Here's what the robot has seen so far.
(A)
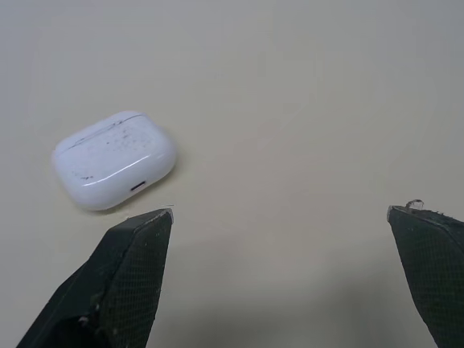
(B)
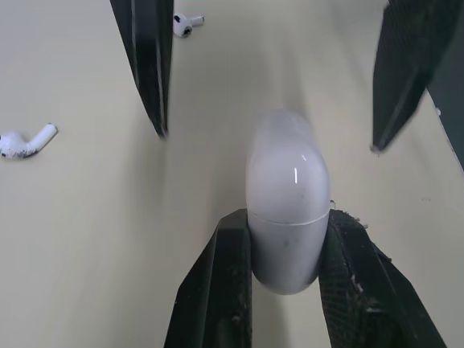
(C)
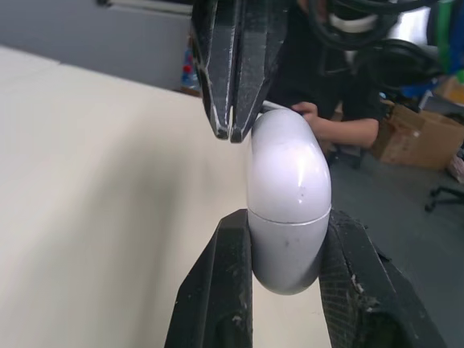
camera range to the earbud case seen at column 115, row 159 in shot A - 0.136 m.
